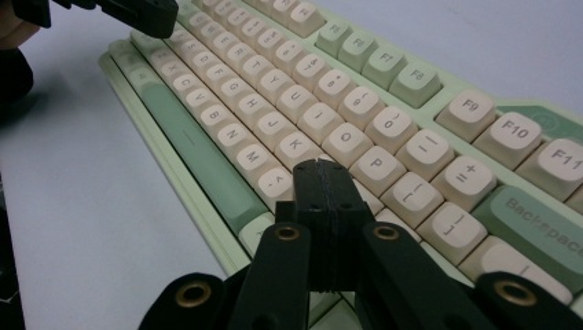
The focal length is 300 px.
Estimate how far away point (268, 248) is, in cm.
6.3
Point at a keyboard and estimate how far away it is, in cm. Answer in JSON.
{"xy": [272, 87], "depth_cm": 16.4}
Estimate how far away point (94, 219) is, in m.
0.174
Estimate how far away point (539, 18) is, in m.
0.202
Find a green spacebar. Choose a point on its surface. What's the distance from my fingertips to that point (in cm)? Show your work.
Where the fingertips would meet: pixel (314, 182), depth: about 11.2 cm
Green spacebar: pixel (239, 205), depth: about 13.1 cm
Forward = object depth - fingertip depth = 13.1 - 11.2 = 1.9 cm
Right of the fingertips: about -3.1 cm
Down from the fingertips: about 1.1 cm
Straight-line distance = sqrt(forward^2 + right^2 + down^2) = sqrt(1.9^2 + (-3.1)^2 + 1.1^2) = 3.8 cm
